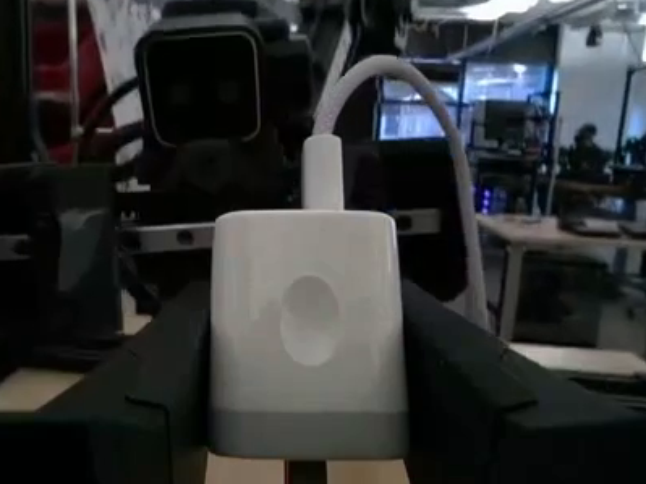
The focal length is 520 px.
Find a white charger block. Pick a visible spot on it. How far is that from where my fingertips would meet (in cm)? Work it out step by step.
Where the fingertips would meet: pixel (297, 300), depth ≈ 10.9 cm
White charger block: pixel (308, 376), depth ≈ 8.0 cm
Forward = object depth - fingertip depth = 8.0 - 10.9 = -2.9 cm
Right of the fingertips ≈ -0.1 cm
Down from the fingertips ≈ 0.7 cm
Total distance = √(forward² + right² + down²) = √((-2.9)² + (-0.1)² + 0.7²) = 3.0 cm
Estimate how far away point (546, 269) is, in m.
2.81
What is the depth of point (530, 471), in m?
0.06
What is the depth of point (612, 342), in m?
2.90
